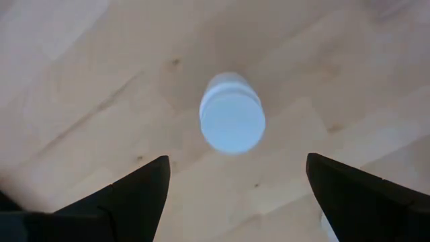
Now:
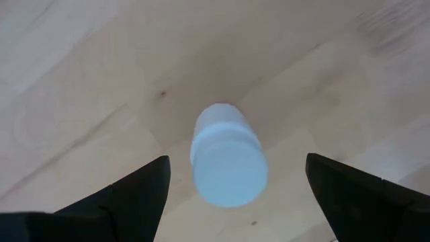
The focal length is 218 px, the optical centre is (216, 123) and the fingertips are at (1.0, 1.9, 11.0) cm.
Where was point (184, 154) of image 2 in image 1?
[194, 117]
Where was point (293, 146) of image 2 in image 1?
[294, 115]
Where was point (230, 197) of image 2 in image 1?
[231, 144]
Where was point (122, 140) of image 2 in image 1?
[139, 105]
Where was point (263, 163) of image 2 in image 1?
[259, 116]
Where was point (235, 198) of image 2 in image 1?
[235, 145]
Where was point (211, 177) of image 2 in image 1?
[216, 125]
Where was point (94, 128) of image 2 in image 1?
[114, 94]
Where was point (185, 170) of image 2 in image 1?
[196, 130]
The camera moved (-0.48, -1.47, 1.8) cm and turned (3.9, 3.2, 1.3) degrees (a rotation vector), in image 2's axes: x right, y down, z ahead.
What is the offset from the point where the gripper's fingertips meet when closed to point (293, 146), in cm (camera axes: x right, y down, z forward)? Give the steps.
In image 1: (294, 115)
Lens distortion: small
Corrected for the turn = (294, 115) rotated by (-3.9, -3.2, -1.3) degrees = (280, 128)
Shift in y = 128 - 146 = -18 px
Pixels from centre = 128 - 123 = 5 px
Depth = (focal length * move down - pixels from centre * move ahead) / shift = (218 * (-1.47) - 5 * 1.8) / (-18) = (-320.46 - 9) / (-18) = -329.46 / (-18) = 18.3 cm
Right of the camera = (x - centre x) * depth / focal length = (293 - 216) * 18.3 / 218 = 6.5 cm
Down from the camera = (y - centre y) * depth / focal length = (146 - 123) * 18.3 / 218 = 1.9 cm
Offset = (right, down, depth) - fingertips = (6.5, 1.9, 18.3) - (1.0, 1.9, 11.0) = (5.5, 0.0, 7.3) cm
If I closed now, would that point be between the fingertips? no
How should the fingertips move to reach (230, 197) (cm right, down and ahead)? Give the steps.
In image 1: (231, 144)
Lens distortion: small
Corrected for the turn = (231, 144) rotated by (-3.9, -3.2, -1.3) degrees = (220, 159)
Shift in y = 159 - 197 = -38 px
Pixels from centre = 159 - 123 = 36 px
Depth = (focal length * move down - pixels from centre * move ahead) / shift = (218 * (-1.47) - 36 * 1.8) / (-38) = (-320.46 - 64.8) / (-38) = -385.26 / (-38) = 10.1 cm
Right of the camera = (x - centre x) * depth / focal length = (230 - 216) * 10.1 / 218 = 0.6 cm
Down from the camera = (y - centre y) * depth / focal length = (197 - 123) * 10.1 / 218 = 3.4 cm
Offset = (right, down, depth) - fingertips = (0.6, 3.4, 10.1) - (1.0, 1.9, 11.0) = (-0.4, 1.5, -0.9) cm
If I closed now, would that point be between the fingertips? maybe
